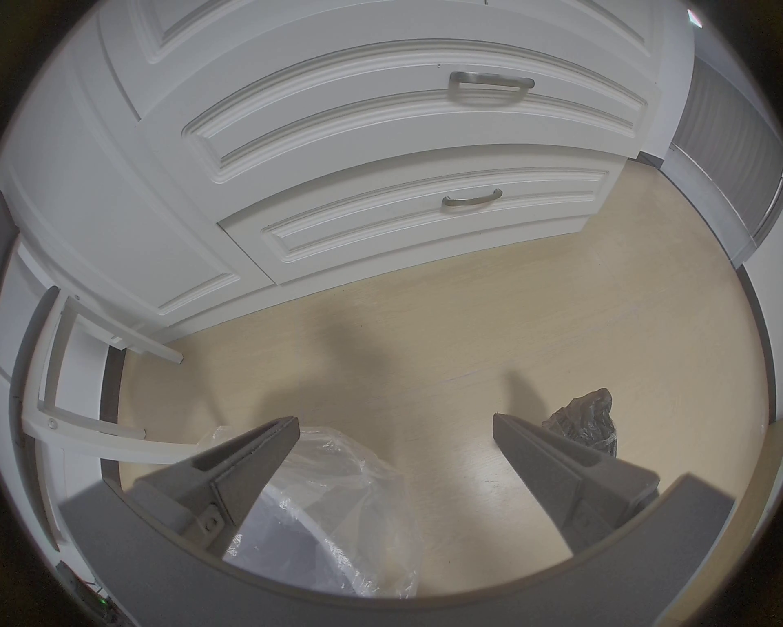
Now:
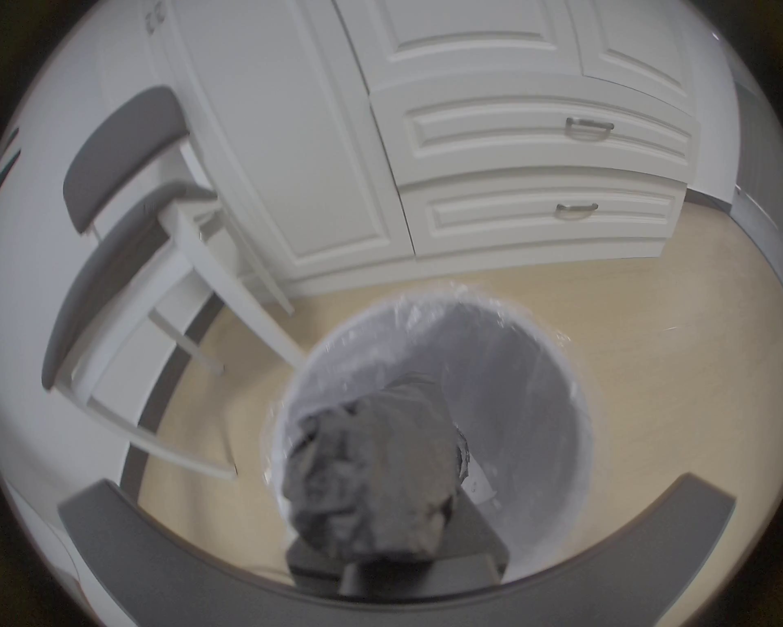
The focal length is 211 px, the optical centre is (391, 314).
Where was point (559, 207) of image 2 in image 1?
[446, 201]
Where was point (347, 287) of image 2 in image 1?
[224, 321]
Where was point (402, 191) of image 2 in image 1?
[226, 225]
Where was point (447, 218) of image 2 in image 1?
[294, 241]
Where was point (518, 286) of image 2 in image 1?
[403, 299]
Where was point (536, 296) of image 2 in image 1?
[424, 312]
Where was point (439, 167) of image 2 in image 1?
[255, 187]
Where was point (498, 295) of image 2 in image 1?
[380, 315]
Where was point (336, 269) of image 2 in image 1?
[202, 311]
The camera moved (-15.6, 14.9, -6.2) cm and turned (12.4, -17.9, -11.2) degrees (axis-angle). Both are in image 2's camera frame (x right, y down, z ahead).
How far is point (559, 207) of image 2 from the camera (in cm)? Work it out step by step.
Same point in image 1: (446, 201)
Lens distortion: too large to triangulate
Depth ~ 35.8 cm
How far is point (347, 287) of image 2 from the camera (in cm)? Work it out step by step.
Same point in image 1: (224, 321)
Lens distortion: too large to triangulate
Depth ~ 65.8 cm
